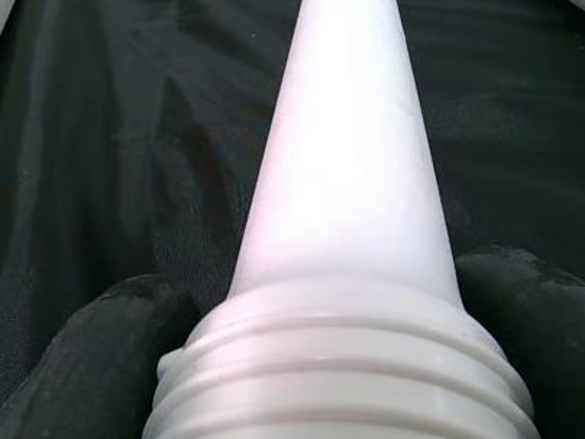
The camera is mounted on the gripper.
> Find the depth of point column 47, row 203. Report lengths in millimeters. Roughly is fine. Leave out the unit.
173
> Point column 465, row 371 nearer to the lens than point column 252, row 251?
Yes
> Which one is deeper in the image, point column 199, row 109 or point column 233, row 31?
point column 233, row 31
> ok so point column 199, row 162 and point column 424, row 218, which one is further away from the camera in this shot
point column 199, row 162
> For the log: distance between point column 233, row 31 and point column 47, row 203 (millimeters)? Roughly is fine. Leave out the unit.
130
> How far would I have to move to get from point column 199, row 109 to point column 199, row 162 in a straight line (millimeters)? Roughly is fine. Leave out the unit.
35
